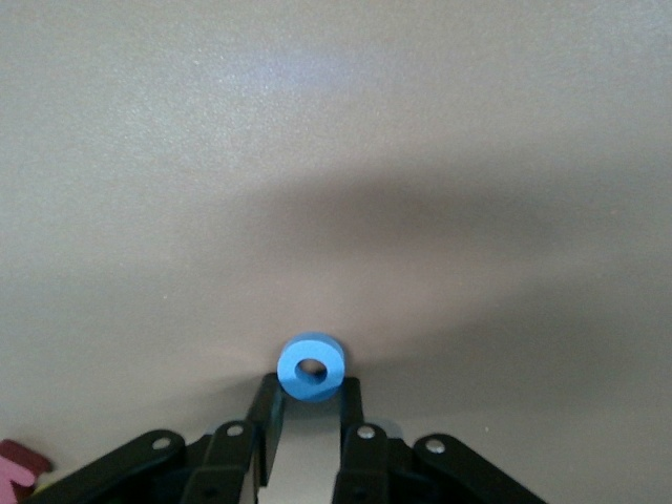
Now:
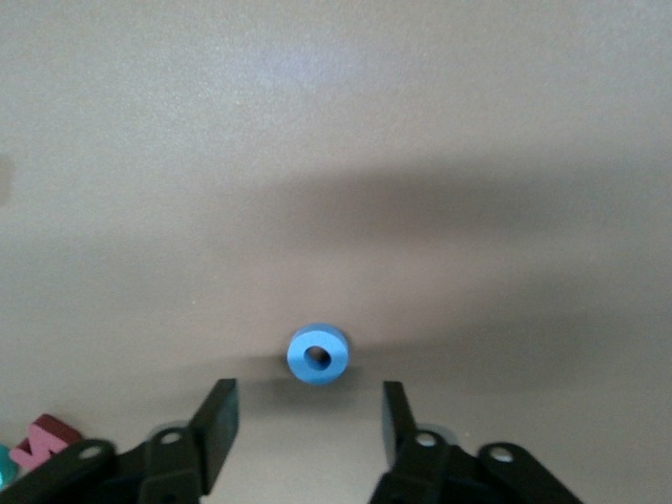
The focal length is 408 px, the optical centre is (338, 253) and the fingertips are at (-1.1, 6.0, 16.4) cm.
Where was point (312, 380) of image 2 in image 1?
[306, 396]
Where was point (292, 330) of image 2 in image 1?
[284, 341]
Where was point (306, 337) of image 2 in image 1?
[299, 347]
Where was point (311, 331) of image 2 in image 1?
[304, 340]
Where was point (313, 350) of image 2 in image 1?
[308, 363]
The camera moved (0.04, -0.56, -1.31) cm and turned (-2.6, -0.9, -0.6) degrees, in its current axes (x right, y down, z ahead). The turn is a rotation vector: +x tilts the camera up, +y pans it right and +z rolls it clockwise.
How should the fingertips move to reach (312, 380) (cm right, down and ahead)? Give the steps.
In image 1: (306, 396)
Lens distortion: small
Without the rotation = (306, 396) rotated by (2.6, 0.9, 0.6) degrees = (311, 375)
Parallax in y = 375 − 380 = -5 px, too small to triangulate
Estimated depth ≈ 17.1 cm
Right of the camera = (x − centre x) × depth ÷ focal length = (312 − 338) × 17.1 ÷ 408 = -1.1 cm
Down from the camera = (y − centre y) × depth ÷ focal length = (380 − 253) × 17.1 ÷ 408 = 5.3 cm
From the fingertips = (right, down, depth) − fingertips = (-1.1, 5.3, 17.1) − (-1.1, 6.0, 16.4) = (0.0, -0.7, 0.7) cm
Between the fingers? maybe
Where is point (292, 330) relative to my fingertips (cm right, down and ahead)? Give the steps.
In image 1: (284, 341)
Lens distortion: small
Without the rotation = (284, 341) rotated by (2.6, 0.9, 0.6) degrees = (290, 321)
Parallax in y = 321 − 330 = -9 px, too small to triangulate
Estimated depth ≈ 17.5 cm
Right of the camera = (x − centre x) × depth ÷ focal length = (292 − 338) × 17.5 ÷ 408 = -2.0 cm
Down from the camera = (y − centre y) × depth ÷ focal length = (330 − 253) × 17.5 ÷ 408 = 3.3 cm
From the fingertips = (right, down, depth) − fingertips = (-2.0, 3.3, 17.5) − (-1.1, 6.0, 16.4) = (-0.9, -2.7, 1.1) cm
Between the fingers? no
